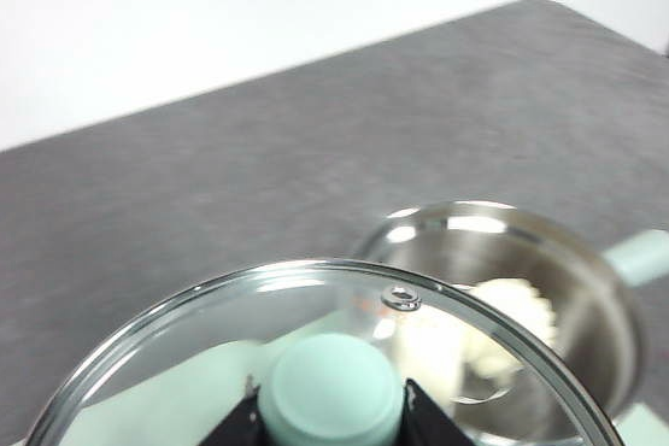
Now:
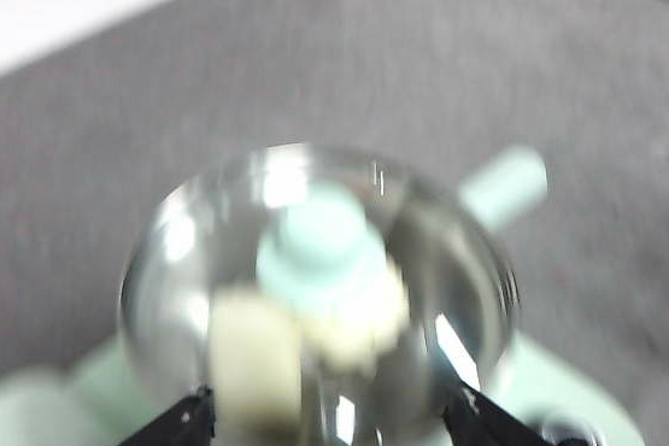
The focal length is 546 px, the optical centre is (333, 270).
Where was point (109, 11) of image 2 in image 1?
[295, 57]
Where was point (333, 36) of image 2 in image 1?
[481, 108]
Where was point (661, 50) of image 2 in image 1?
out of view
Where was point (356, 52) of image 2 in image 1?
[500, 125]
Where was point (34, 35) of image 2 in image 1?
[236, 67]
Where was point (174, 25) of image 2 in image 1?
[346, 78]
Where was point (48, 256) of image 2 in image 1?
[233, 246]
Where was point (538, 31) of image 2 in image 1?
out of view
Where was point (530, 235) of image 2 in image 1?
[644, 312]
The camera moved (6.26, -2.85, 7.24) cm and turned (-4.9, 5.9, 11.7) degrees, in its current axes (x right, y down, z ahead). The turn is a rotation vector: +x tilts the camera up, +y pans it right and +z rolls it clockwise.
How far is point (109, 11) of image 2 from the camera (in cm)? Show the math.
Same point in image 1: (295, 57)
Lens distortion: small
Without the rotation = (295, 57) rotated by (4.9, -5.9, -11.7) degrees = (186, 16)
Parallax in x = 186 - 109 = 77 px
Pixels from centre = 186 - 333 = -147 px
Depth = (focal length × move right - pixels from centre × move ahead) / parallax = (546 × 6.26 - (-147) × 7.24) / 77 = (3417.96 - (-1064.28)) / 77 = 4482.24 / 77 = 58.2 cm
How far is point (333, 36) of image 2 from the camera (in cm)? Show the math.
Same point in image 1: (481, 108)
Lens distortion: small
Without the rotation = (481, 108) rotated by (4.9, -5.9, -11.7) degrees = (385, 38)
Parallax in x = 385 - 333 = 52 px
Pixels from centre = 385 - 333 = 52 px
Depth = (focal length × move right - pixels from centre × move ahead) / parallax = (546 × 6.26 - 52 × 7.24) / 52 = (3417.96 - 376.48) / 52 = 3041.48 / 52 = 58.5 cm
